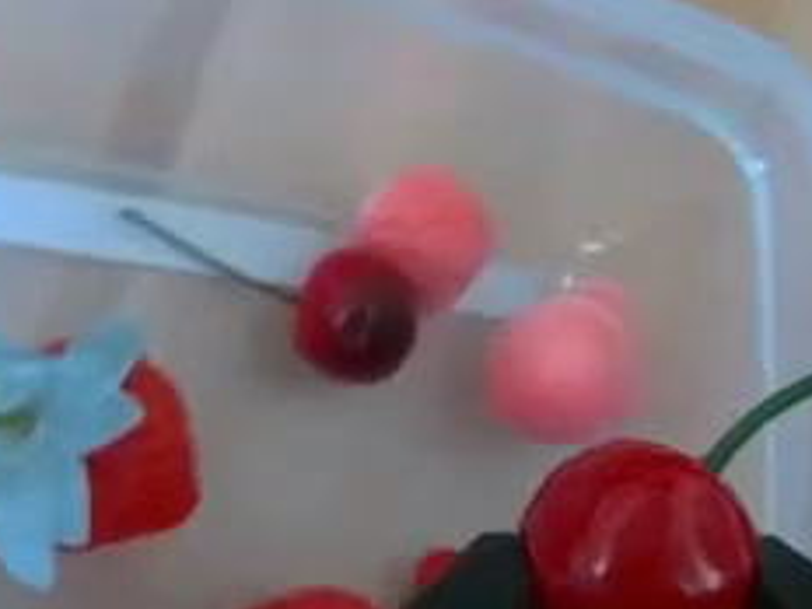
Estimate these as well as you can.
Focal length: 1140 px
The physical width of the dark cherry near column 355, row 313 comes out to 0.02 metres.
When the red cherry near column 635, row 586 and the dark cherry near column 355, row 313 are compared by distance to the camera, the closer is the red cherry.
